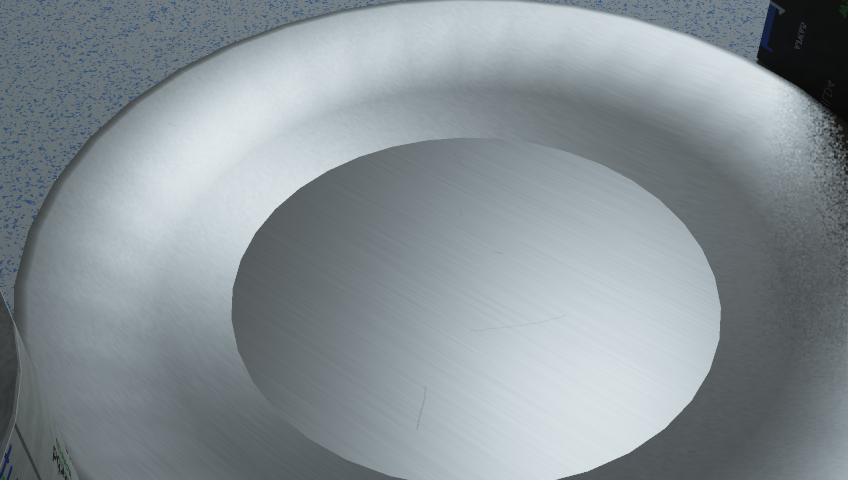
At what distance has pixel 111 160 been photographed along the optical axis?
0.868 feet

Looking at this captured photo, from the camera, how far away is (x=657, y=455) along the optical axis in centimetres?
21.5

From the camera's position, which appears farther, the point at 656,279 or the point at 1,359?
the point at 656,279

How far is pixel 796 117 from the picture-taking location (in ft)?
0.90

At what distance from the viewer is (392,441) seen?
0.22m

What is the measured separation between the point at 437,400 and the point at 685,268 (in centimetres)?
7.5

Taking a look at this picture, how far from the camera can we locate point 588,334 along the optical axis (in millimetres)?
242

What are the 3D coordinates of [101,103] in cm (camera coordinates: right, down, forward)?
(-10.0, -4.2, 32.1)

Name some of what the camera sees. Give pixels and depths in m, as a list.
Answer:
- plate [450, 259]: 0.262 m

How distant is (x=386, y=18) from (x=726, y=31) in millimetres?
119

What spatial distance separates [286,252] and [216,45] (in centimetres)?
11.1

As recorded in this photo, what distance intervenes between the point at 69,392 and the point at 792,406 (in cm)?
14.9

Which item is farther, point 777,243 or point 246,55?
point 246,55

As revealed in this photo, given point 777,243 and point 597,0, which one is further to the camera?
point 597,0

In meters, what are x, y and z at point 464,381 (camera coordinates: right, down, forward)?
(0.009, 0.032, 0.232)

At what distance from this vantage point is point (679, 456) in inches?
8.38

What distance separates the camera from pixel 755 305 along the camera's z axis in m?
0.24

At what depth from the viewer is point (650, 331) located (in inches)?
9.56
